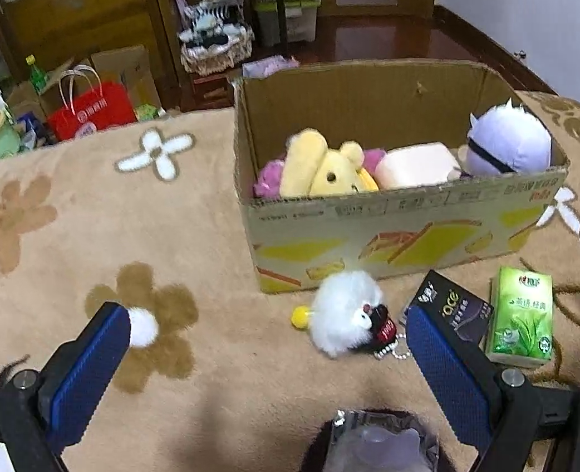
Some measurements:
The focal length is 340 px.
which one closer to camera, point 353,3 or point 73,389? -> point 73,389
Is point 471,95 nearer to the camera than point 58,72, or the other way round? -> point 471,95
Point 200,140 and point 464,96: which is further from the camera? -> point 200,140
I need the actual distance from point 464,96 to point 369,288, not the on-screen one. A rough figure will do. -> 218 mm
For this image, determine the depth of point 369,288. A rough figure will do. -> 231 mm
